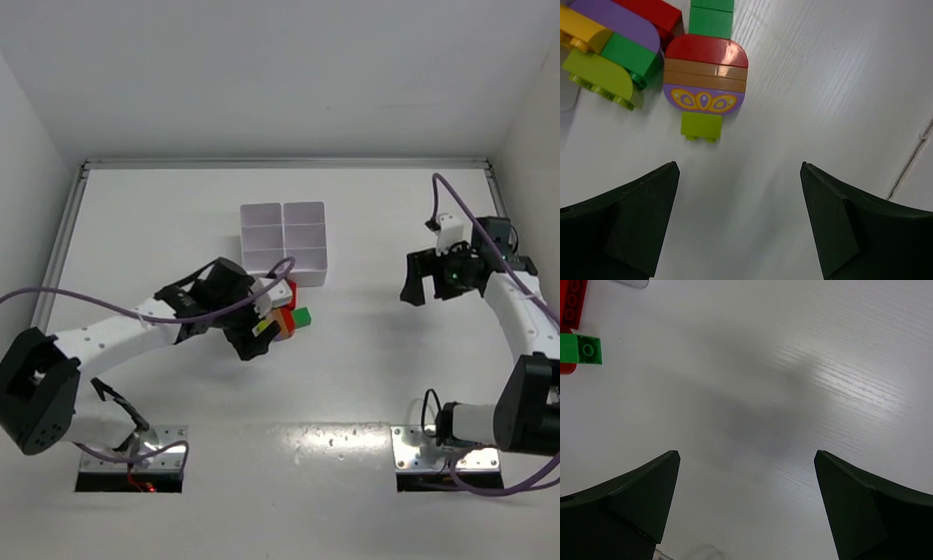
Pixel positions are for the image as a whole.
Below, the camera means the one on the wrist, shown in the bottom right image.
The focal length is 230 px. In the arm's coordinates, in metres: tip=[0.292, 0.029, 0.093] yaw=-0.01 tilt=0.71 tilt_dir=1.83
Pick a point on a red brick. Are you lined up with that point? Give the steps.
Red brick: pixel (571, 303)
Going straight down, the gripper lands at: (768, 426)
Gap right in the image ~ -0.223 m
Gap up in the image ~ 0.137 m
Image right, in the arm's axes = (cos(yaw), sin(yaw)) = (cos(-0.01), sin(-0.01)) = (1.000, -0.010)
Image up, in the arm's axes = (-sin(yaw), cos(yaw)) = (0.010, 1.000)
Move = gap right * image right + gap up * image up = -0.223 * (1.000, -0.010) + 0.137 * (0.010, 1.000) = (-0.222, 0.139) m
Goal = tip + move = (0.292, 0.029) + (-0.222, 0.139) = (0.070, 0.168) m
Distance to move = sqrt((-0.222)**2 + 0.139**2) = 0.262 m
Lined up (within 0.02 m)? 0.262 >= 0.02, so no
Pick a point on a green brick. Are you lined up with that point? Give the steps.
Green brick: pixel (582, 349)
Going straight down, the gripper lands at: (768, 426)
Gap right in the image ~ -0.206 m
Gap up in the image ~ 0.085 m
Image right, in the arm's axes = (cos(yaw), sin(yaw)) = (cos(-0.01), sin(-0.01)) = (1.000, -0.010)
Image up, in the arm's axes = (-sin(yaw), cos(yaw)) = (0.010, 1.000)
Move = gap right * image right + gap up * image up = -0.206 * (1.000, -0.010) + 0.085 * (0.010, 1.000) = (-0.205, 0.087) m
Goal = tip + move = (0.292, 0.029) + (-0.205, 0.087) = (0.087, 0.116) m
Distance to move = sqrt((-0.205)**2 + 0.087**2) = 0.223 m
Lined up (within 0.02 m)? 0.223 >= 0.02, so no
